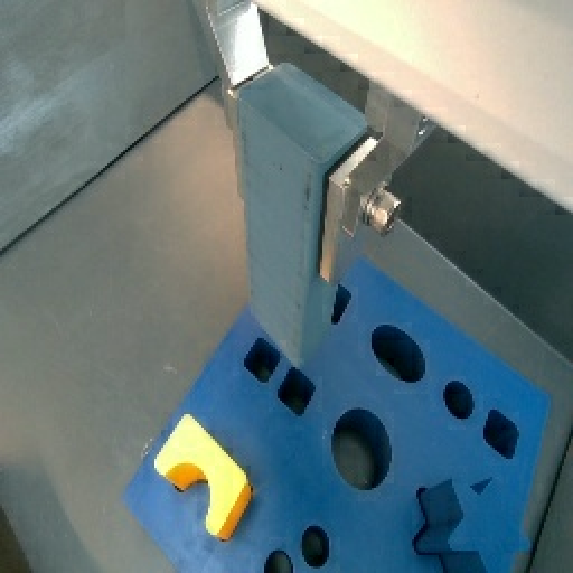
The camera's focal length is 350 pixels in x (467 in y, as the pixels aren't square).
Out of point column 285, row 180 and point column 211, row 323, which is closer in?
point column 285, row 180
Please report the distance between the lens and point column 435, row 359. In cm, please. No need to be exact. Just the number.
28
distance from point column 435, row 359 to point column 348, row 437 in cm? No need to be exact. Just the number.
9
which one closer to camera, point column 348, row 533 or point column 348, row 437?
point column 348, row 533
Range to point column 522, row 314 in cm? No need to be exact. Just the number.
35
